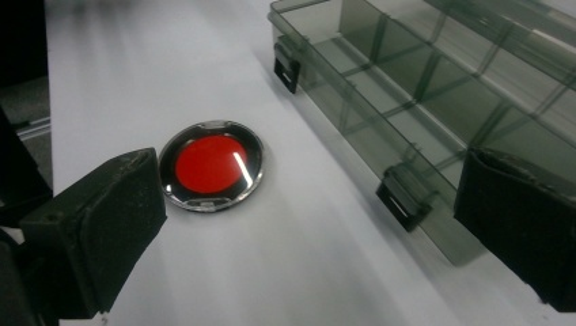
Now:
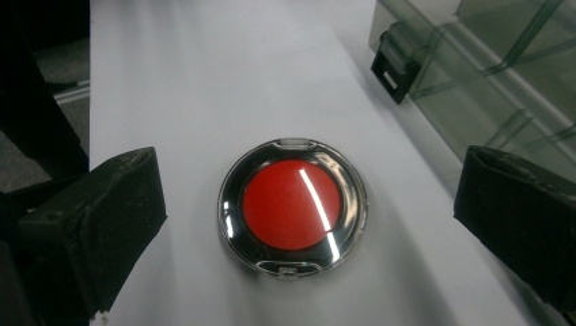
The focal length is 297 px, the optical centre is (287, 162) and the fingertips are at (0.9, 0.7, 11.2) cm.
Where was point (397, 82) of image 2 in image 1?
[290, 78]
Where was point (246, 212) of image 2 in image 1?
[178, 173]
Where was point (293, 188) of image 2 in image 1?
[213, 154]
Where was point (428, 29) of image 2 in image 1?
[299, 38]
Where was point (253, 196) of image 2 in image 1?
[183, 162]
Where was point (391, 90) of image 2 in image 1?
[287, 84]
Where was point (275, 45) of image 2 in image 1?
[203, 60]
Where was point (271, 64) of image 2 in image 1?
[200, 74]
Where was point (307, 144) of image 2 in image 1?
[224, 124]
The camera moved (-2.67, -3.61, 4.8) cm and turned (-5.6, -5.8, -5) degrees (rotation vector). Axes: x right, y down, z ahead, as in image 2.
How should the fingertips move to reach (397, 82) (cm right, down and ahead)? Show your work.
Match in image 1: (290, 78)
Lens distortion: small
Without the rotation = (290, 78) rotated by (5.6, 5.8, 5) degrees = (330, 47)
Disparity in x = 330 − 397 = -67 px
Pixels from centre = 330 − 287 = 43 px
Depth = (focal length × move right − pixels from centre × move ahead) ÷ disparity = (297 × (-2.67) − 43 × 4.8) ÷ (-67) = (-792.99 − 206.4) ÷ (-67) = -999.39 ÷ (-67) = 14.9 cm
Right of the camera = (x − centre x) × depth ÷ focal length = (397 − 287) × 14.9 ÷ 297 = 5.5 cm
Down from the camera = (y − centre y) × depth ÷ focal length = (82 − 162) × 14.9 ÷ 297 = -4.0 cm
Offset = (right, down, depth) − fingertips = (5.5, -4.0, 14.9) − (0.9, 0.7, 11.2) = (4.6, -4.7, 3.7) cm
Between the fingers? no
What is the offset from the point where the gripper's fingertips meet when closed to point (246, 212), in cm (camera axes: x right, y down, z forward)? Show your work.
Match in image 1: (178, 173)
Lens distortion: small
Without the rotation = (178, 173) rotated by (5.6, 5.8, 5) degrees = (211, 136)
Disparity in y = 136 − 212 = -76 px
Pixels from centre = 136 − 162 = -26 px
Depth = (focal length × move down − pixels from centre × move ahead) ÷ disparity = (297 × (-3.61) − (-26) × 4.8) ÷ (-76) = (-1072.17 − (-124.8)) ÷ (-76) = -947.37 ÷ (-76) = 12.5 cm
Right of the camera = (x − centre x) × depth ÷ focal length = (246 − 287) × 12.5 ÷ 297 = -1.7 cm
Down from the camera = (y − centre y) × depth ÷ focal length = (212 − 162) × 12.5 ÷ 297 = 2.1 cm
Offset = (right, down, depth) − fingertips = (-1.7, 2.1, 12.5) − (0.9, 0.7, 11.2) = (-2.6, 1.4, 1.3) cm
Between the fingers? maybe
